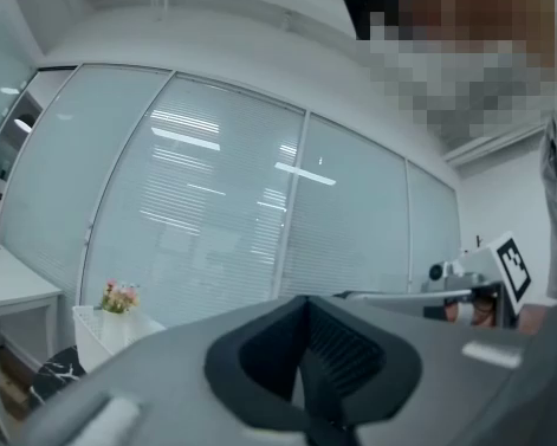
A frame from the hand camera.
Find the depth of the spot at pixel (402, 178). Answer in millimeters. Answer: The camera is 1393 mm from the spot at pixel (402, 178).
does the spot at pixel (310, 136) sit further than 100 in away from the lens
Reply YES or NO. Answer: NO
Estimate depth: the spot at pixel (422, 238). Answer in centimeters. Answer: The depth is 133.7 cm.
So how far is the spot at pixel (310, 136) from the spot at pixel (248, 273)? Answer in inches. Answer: approx 40.7 in
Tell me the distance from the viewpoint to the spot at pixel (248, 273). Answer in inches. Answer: Somewhere near 38.4 in.
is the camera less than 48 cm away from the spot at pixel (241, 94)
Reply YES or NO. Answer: NO
